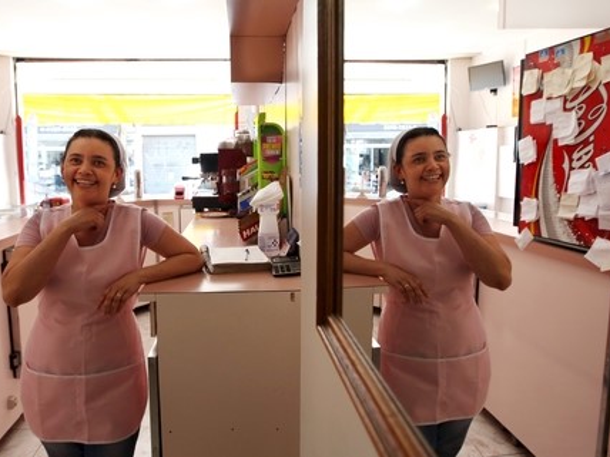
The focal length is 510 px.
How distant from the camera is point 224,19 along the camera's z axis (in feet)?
12.5

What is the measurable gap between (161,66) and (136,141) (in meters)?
0.89

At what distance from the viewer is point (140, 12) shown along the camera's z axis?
3.56 meters

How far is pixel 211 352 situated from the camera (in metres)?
1.64

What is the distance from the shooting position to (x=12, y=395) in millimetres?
2674

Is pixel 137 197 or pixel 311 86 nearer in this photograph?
pixel 311 86

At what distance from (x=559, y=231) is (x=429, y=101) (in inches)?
10.3

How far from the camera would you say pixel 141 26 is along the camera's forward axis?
3954mm

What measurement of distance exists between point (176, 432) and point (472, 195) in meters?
1.42

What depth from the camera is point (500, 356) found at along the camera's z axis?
1.94 feet

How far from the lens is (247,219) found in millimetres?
2347

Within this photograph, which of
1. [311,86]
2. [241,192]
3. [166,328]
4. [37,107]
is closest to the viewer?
[311,86]

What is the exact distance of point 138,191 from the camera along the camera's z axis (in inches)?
208

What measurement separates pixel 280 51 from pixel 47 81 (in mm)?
3664

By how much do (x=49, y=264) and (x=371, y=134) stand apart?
1020 millimetres

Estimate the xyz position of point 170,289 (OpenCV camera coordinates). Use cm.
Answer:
(-43, 19, 159)

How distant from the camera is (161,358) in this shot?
5.31 ft

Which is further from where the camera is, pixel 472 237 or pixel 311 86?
pixel 311 86

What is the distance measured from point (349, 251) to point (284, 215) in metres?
1.58

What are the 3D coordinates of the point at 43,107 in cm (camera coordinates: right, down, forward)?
(-276, -128, 518)

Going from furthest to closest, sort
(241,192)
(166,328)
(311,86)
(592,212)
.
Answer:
(241,192) → (166,328) → (311,86) → (592,212)

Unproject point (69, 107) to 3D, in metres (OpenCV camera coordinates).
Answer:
(-2.54, -1.30, 5.30)

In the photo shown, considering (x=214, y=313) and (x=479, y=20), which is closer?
(x=479, y=20)
